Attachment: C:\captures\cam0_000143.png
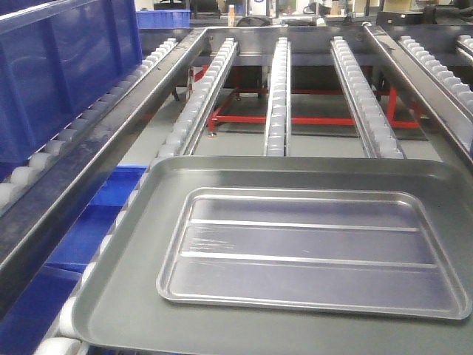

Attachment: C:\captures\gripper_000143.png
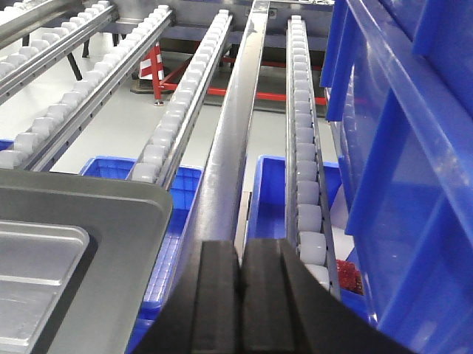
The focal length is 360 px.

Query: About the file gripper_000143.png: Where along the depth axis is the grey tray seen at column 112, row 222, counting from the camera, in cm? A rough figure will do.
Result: 33
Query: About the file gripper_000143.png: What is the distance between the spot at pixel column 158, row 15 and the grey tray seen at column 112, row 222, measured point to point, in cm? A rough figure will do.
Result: 64
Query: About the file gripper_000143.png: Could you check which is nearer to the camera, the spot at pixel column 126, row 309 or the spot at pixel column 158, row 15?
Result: spot at pixel column 126, row 309
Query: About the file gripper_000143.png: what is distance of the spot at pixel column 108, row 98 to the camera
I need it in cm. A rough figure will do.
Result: 60
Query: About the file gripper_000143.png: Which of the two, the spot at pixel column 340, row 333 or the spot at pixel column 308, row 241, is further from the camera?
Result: spot at pixel column 308, row 241
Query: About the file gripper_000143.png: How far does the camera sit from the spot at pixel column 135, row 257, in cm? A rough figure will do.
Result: 30
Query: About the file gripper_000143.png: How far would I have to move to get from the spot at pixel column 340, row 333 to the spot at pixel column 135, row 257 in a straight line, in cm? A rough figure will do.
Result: 26
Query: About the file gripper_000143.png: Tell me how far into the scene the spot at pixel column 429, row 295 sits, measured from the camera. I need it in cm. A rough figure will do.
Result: 19
